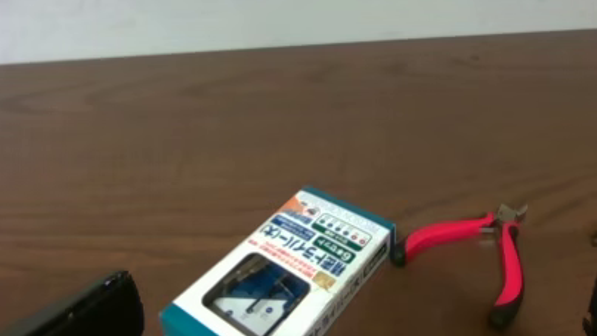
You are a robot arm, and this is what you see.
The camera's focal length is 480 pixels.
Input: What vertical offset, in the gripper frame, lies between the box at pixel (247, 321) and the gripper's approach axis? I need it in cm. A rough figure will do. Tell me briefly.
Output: About 13 cm down.
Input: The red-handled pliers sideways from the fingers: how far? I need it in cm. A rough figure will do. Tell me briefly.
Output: 6 cm right, approximately.
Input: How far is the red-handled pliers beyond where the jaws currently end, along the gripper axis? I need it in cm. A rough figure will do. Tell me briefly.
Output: 20 cm in the pointing direction.
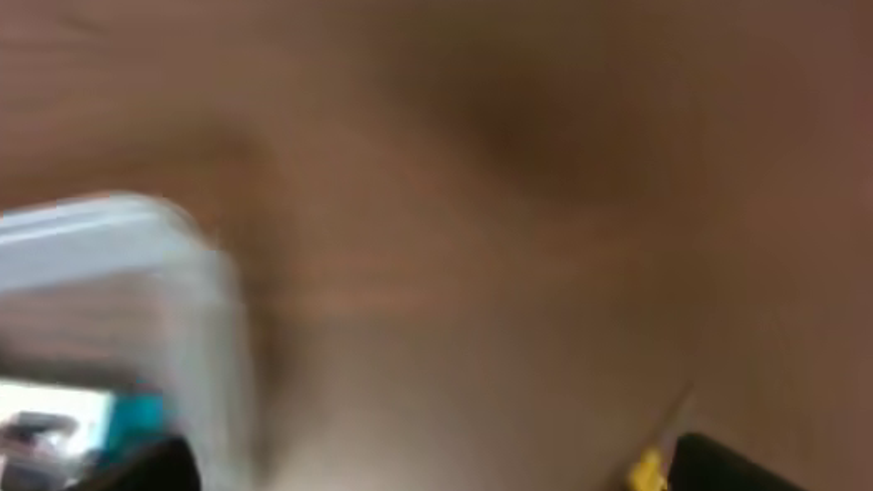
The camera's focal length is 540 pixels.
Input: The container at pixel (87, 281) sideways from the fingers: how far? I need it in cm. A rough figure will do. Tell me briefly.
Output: 22 cm left, approximately.
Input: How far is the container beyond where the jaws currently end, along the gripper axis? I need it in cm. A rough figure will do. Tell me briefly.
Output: 24 cm in the pointing direction.
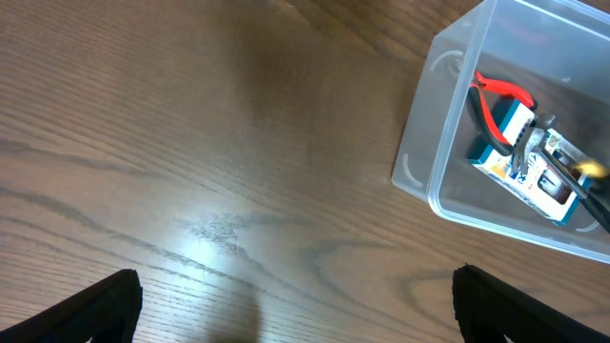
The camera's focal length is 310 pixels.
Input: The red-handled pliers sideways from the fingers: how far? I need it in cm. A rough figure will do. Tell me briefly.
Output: 20 cm right, approximately.
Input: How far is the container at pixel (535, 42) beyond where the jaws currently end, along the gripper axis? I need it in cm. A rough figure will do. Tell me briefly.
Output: 25 cm in the pointing direction.
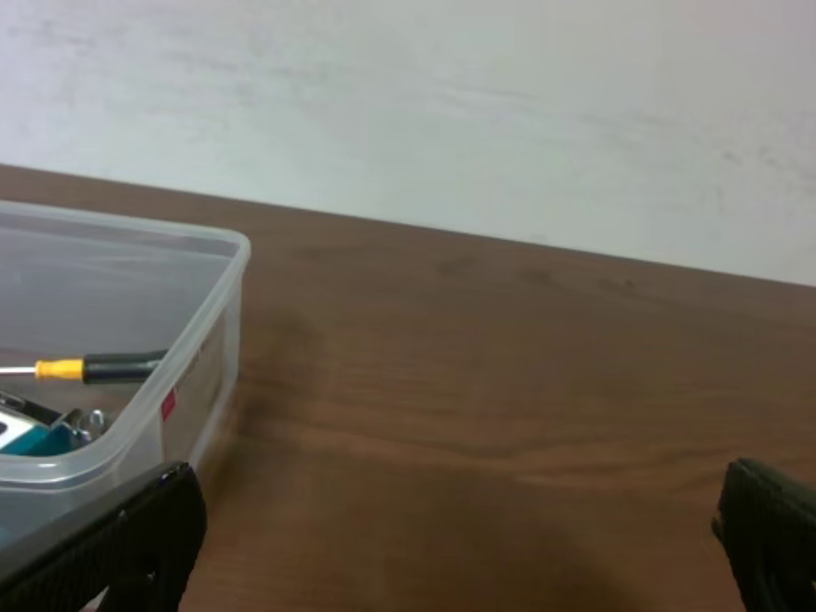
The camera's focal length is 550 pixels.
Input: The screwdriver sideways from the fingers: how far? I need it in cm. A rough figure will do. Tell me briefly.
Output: 20 cm left, approximately.
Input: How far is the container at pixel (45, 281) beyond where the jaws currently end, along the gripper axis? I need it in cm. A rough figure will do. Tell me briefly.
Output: 23 cm in the pointing direction.
